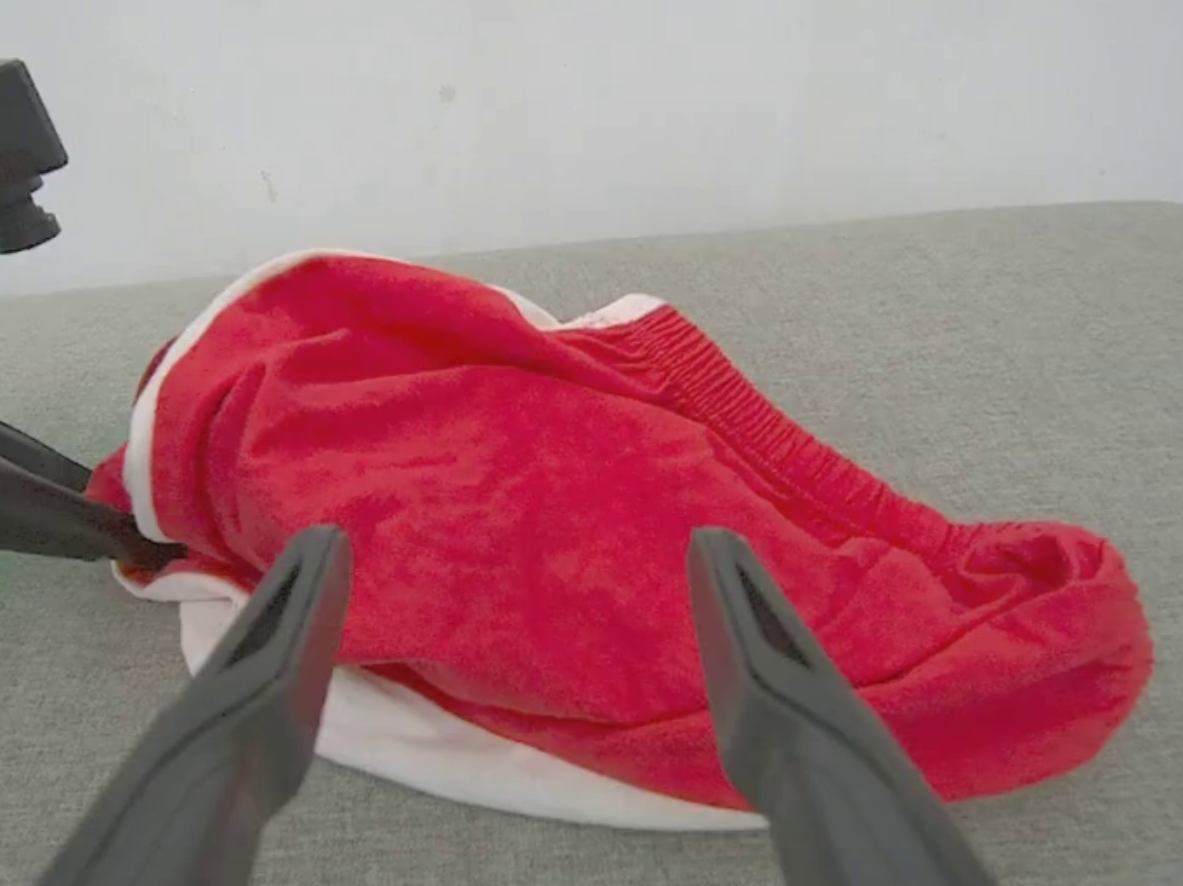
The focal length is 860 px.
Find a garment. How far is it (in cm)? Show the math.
Position in the image: (377, 399)
Opposite edges: (585, 821), (660, 303)
Size in pixels = √((660 - 585)² + (821 - 303)²) = 523 px
Physical size ≈ 13.6 cm
Depth = focal length · physical size / size in pixels = 860 · 13.6 / 523 = 22.4 cm
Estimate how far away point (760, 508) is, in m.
0.204
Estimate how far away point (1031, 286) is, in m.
0.369
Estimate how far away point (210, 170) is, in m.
0.559
